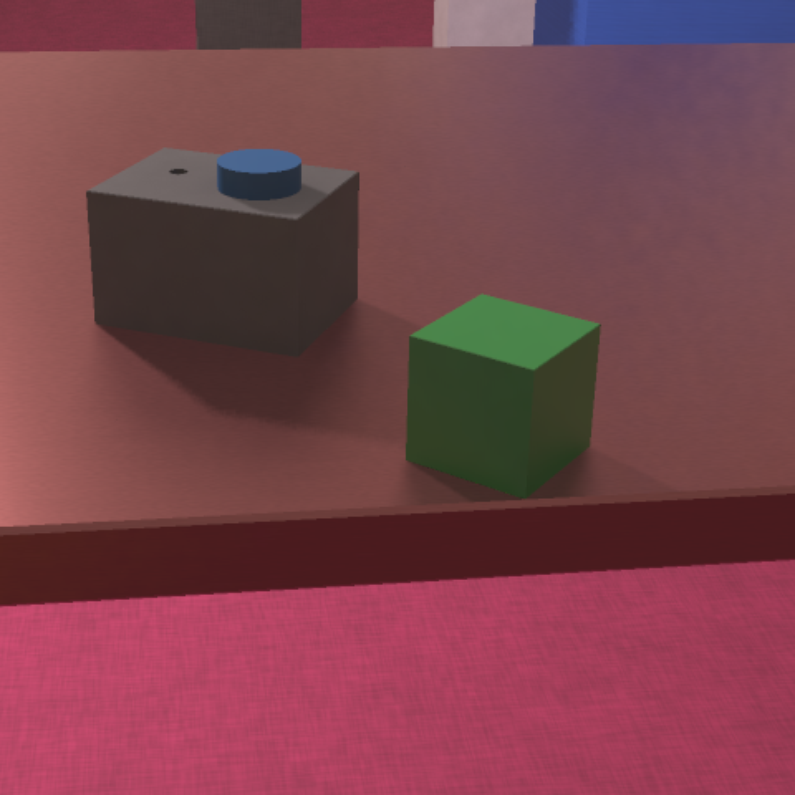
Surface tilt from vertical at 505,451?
Approx. 0°.

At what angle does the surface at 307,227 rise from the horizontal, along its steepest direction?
Approx. 90°.

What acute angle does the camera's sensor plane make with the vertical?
Approx. 25°.

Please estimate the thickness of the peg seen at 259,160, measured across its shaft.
Approx. 3.4 cm.

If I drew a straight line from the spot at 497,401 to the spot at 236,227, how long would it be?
Approx. 15.1 cm.

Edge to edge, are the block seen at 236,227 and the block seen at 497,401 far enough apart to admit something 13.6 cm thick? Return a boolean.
False

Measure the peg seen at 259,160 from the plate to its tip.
Approx. 1.1 cm.

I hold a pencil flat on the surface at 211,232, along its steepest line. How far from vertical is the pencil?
Approx. 0°.

